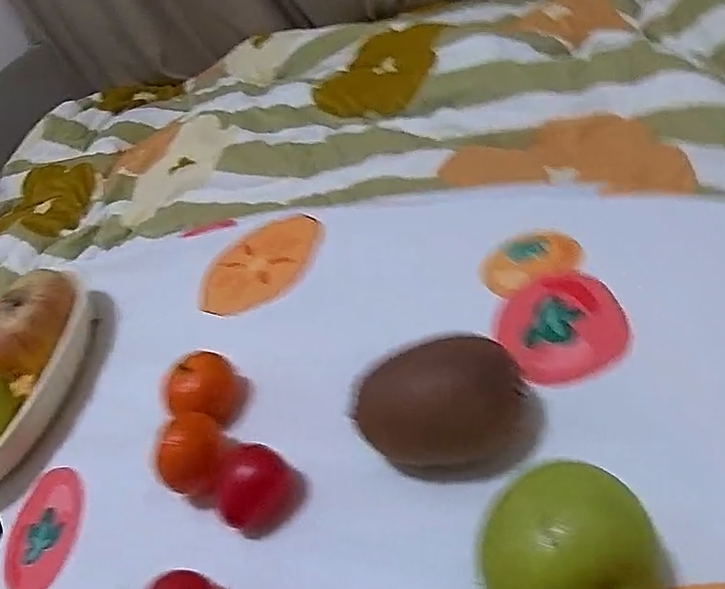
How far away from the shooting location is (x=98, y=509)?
0.907ft

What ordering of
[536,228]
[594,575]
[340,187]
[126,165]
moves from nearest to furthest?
[594,575]
[536,228]
[340,187]
[126,165]

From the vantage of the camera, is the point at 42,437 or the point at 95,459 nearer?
the point at 95,459

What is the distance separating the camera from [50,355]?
1.173 ft

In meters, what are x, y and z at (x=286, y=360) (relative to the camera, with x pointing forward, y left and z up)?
(0.289, 0.038, -0.032)

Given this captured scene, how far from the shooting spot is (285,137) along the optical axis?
3.058 feet

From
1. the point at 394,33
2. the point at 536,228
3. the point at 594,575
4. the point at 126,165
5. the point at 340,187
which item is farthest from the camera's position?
the point at 126,165

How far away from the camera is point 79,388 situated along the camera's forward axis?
1.187 ft

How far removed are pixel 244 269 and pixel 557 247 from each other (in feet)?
0.626

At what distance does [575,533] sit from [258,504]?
5.14 inches

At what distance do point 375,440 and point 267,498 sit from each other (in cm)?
5.0

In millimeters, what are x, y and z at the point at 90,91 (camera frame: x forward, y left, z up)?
(1669, 895, 704)

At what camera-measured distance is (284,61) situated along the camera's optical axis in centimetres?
122.0

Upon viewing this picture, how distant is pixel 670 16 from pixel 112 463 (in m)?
1.002

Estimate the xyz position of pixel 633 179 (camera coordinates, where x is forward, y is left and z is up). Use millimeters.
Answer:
(545, -266, 131)

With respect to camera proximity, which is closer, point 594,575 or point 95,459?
point 594,575

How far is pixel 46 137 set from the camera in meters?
1.317

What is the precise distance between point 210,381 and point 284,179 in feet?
2.073

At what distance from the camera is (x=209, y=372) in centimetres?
26.7

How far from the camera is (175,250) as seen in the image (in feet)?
1.410

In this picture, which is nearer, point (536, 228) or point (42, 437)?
point (536, 228)

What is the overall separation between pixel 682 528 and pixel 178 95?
1.633 m

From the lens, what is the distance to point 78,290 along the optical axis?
0.383 metres
